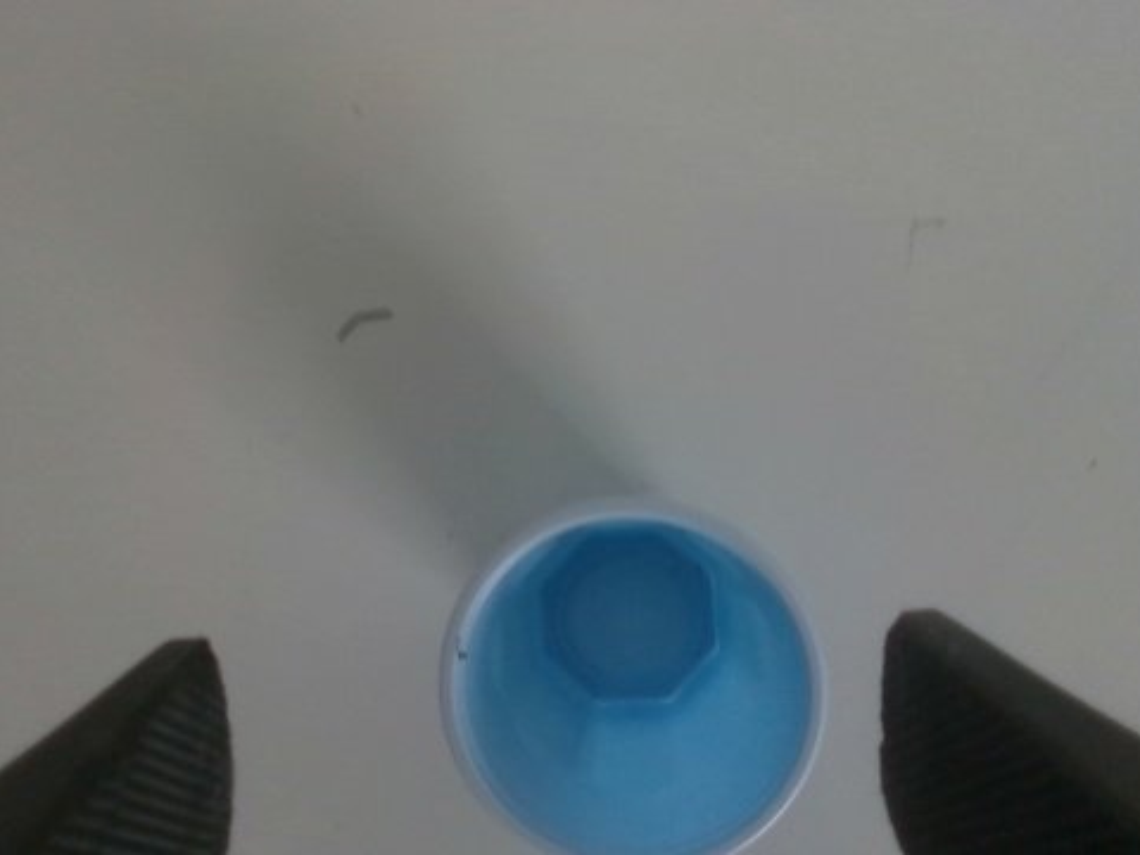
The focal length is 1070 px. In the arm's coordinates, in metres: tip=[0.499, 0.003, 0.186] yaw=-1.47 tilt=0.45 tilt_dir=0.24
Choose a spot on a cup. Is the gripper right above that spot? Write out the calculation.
Cup: at (632, 680)
Going straight down, the gripper lands at: (598, 577)
Error right in the picture ≈ 0.007 m
Error up in the picture ≈ -0.026 m
Picture right, in the arm's axes = (cos(yaw), sin(yaw)) = (cos(-1.47), sin(-1.47)) = (0.101, -0.995)
Picture up, in the arm's axes = (-sin(yaw), cos(yaw)) = (0.995, 0.101)
Move = error right × picture right + error up × picture up = 0.007 × (0.101, -0.995) + (-0.026) × (0.995, 0.101) = (-0.025, -0.010) m
Target = tip + move = (0.499, 0.003) + (-0.025, -0.010) = (0.474, -0.007) m
Distance to move = √((-0.025)² + (-0.010)²) = 0.027 m
Lined up (within 0.02 m)? 0.027 ≥ 0.02, so no
